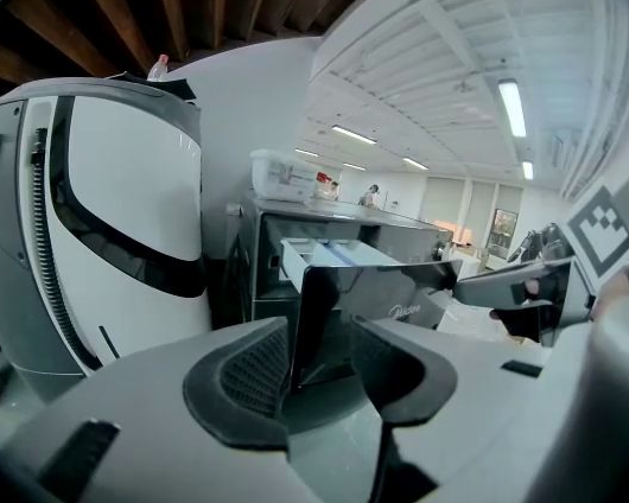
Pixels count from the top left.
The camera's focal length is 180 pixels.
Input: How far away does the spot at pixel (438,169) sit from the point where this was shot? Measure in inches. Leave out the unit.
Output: 176.1
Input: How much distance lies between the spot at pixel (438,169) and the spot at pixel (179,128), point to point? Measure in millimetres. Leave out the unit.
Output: 6305
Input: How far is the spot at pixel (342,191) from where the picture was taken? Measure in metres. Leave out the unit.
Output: 5.352
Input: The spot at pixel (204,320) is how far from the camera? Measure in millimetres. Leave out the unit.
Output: 453
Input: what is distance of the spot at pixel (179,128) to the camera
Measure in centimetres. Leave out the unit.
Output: 26.0
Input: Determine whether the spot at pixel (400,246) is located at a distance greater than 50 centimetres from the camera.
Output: no
